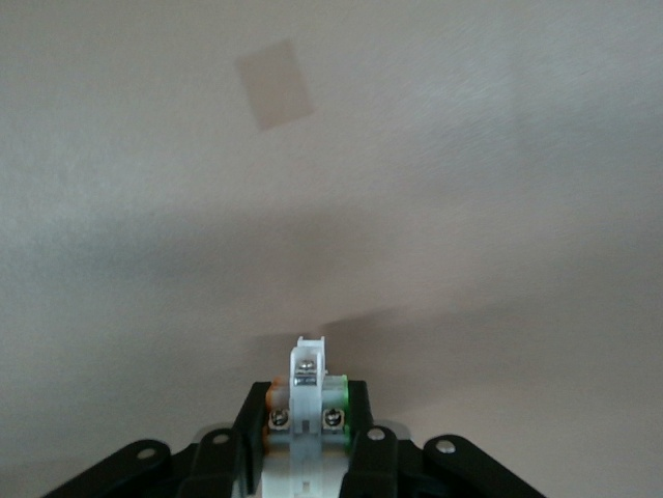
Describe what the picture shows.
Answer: A gripper with black arms and a pale middle part fitted with screws reaches in from the bottom over a mostly bare greyish-beige surface marked by soft shadows and one slightly darker four-sided patch.
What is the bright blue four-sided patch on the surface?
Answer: The four-sided patch on the surface is a brownish beige, not bright blue.
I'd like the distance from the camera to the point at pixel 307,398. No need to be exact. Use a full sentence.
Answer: In this image, the depth of the point at pixel 307,398 is roughly 14 centimeters.
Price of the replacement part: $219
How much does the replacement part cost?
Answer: The replacement part costs $219.
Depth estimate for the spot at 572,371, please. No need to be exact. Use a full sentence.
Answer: The distance between the lens and the spot at 572,371 is 18 centimeters.
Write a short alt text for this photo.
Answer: A black and white gripper seen from above a plain, pale surface with soft shadows.
